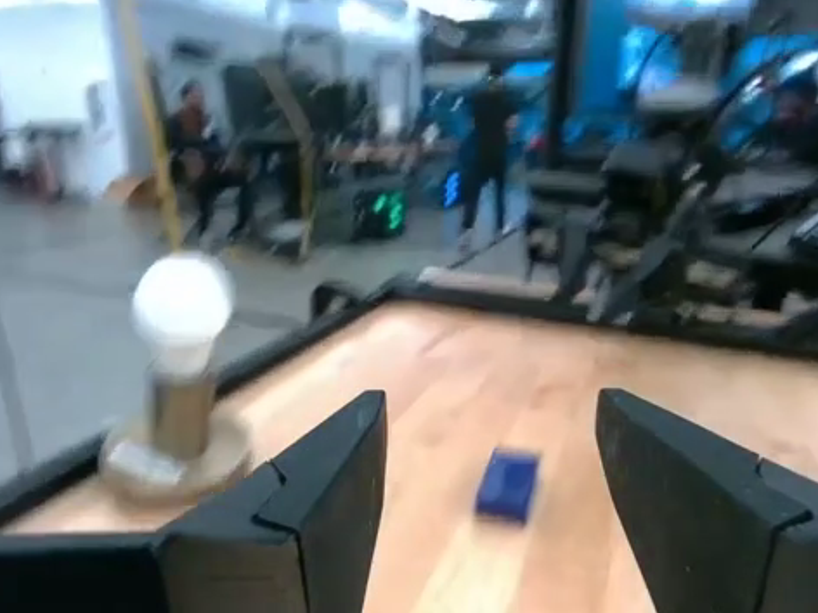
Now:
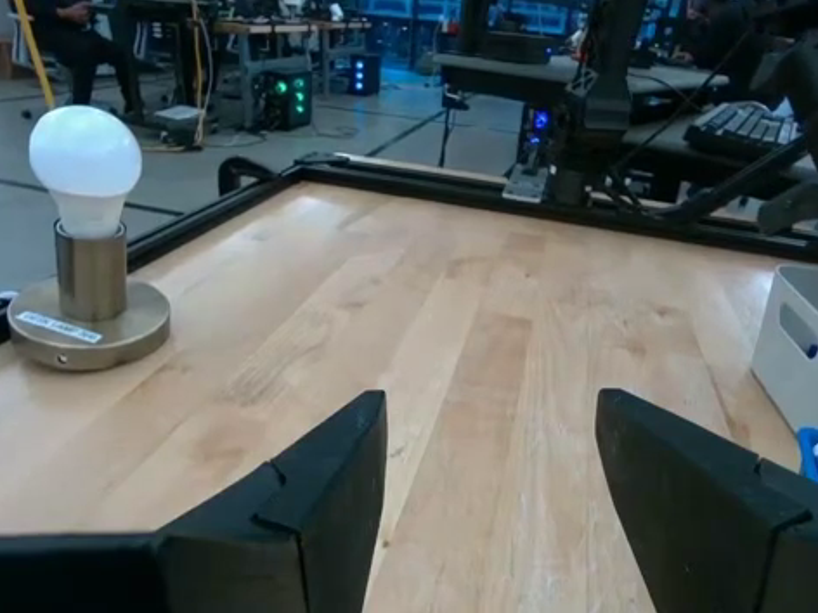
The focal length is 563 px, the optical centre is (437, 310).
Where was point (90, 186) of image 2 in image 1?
[182, 332]
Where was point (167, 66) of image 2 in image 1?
[279, 189]
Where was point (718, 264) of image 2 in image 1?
out of view
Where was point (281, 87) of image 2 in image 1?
[378, 204]
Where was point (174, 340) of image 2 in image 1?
hidden
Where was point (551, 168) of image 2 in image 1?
[640, 284]
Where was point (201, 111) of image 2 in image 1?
[307, 227]
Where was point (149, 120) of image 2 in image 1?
[262, 236]
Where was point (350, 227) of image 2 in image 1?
[432, 352]
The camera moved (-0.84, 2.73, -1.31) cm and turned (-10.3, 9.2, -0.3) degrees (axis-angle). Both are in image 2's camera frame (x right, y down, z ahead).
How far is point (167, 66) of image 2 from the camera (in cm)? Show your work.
Same point in image 1: (279, 189)
Lens distortion: small
With the camera's turn undone = (279, 189) rotated by (10.3, -9.2, 0.3) degrees = (164, 64)
Parallax in x = 164 - 167 = -3 px, too small to triangulate
Estimated depth: about 445.3 cm
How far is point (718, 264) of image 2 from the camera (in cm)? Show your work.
Same point in image 1: out of view, so can't triangulate
Estimated depth: about 65.0 cm
